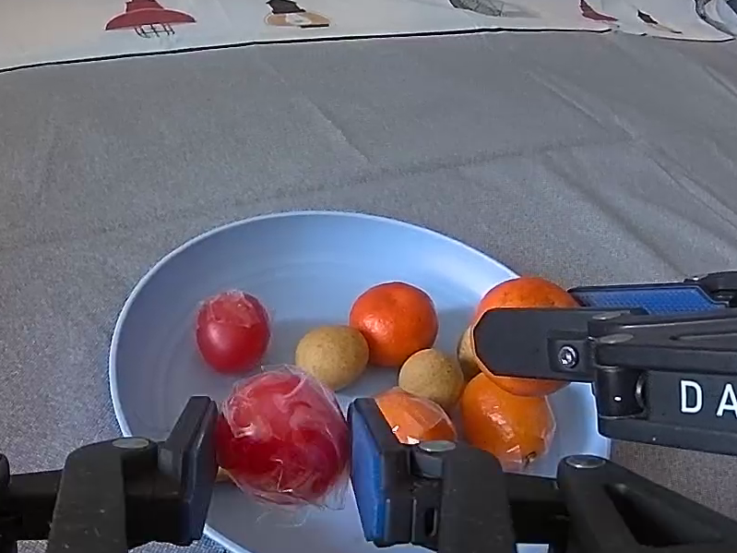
nearer the camera? the mandarin or the light blue plate
It looks like the mandarin is nearer.
How wide is the small wrapped red fruit from the gripper's point of view in cm?
3.0 centimeters wide.
Using depth, how far is the light blue plate at (306,252) from the mandarin at (394,323) in cm?
approx 6.9 centimeters
